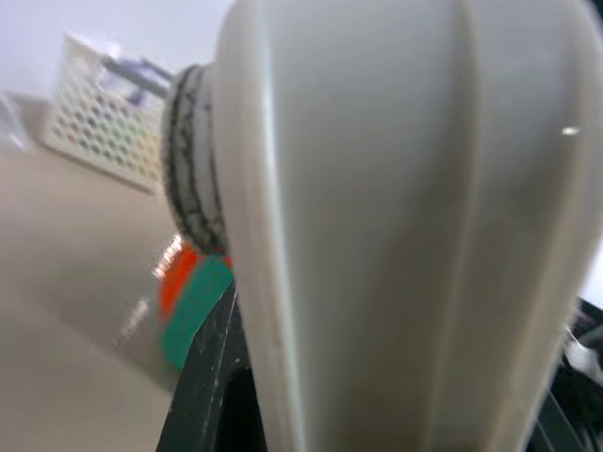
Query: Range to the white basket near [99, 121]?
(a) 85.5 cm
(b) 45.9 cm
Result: (b)
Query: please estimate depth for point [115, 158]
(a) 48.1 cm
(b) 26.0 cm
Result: (a)
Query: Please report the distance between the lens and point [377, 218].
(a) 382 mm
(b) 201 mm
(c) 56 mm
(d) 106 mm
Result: (c)
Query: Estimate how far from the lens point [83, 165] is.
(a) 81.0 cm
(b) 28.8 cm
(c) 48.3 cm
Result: (c)
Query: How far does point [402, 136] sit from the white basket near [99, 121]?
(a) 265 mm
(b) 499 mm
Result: (b)
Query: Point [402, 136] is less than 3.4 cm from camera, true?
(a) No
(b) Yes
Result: (a)
